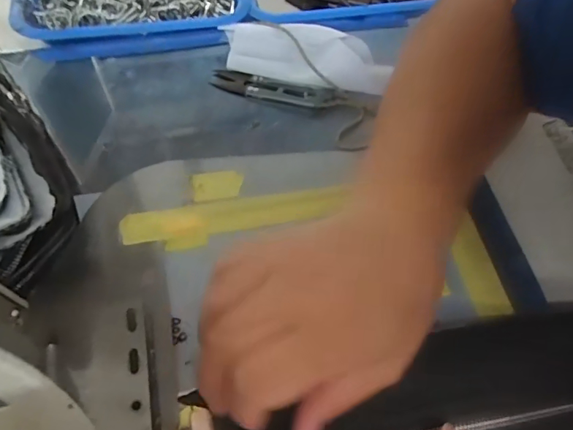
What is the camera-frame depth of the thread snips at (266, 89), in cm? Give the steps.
Edges: (210, 79), (338, 102)
Actual size across the view ≈ 11.4 cm
Size in pixels = √((338 − 210)² + (102 − 79)²) = 130 px
Focal length ≈ 450 px
Distance from the camera = focal length × actual size ÷ size in pixels = 450 × 11.4 ÷ 130 = 39.5 cm
